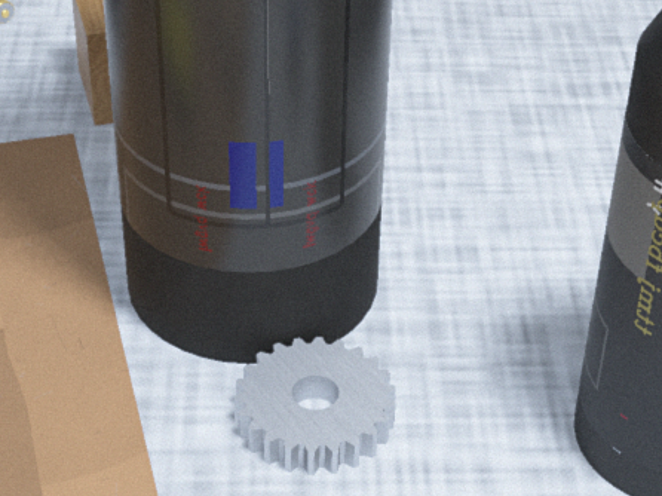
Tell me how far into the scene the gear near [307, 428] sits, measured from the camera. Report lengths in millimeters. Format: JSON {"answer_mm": 475}
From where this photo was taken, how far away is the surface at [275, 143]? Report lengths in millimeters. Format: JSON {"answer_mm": 455}
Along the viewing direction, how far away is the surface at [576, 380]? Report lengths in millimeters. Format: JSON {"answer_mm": 508}
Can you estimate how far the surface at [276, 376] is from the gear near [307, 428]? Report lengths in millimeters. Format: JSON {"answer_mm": 25}
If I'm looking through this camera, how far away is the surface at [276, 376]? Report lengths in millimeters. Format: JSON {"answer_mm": 492}
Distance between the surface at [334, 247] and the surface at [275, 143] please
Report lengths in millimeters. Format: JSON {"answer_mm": 51}
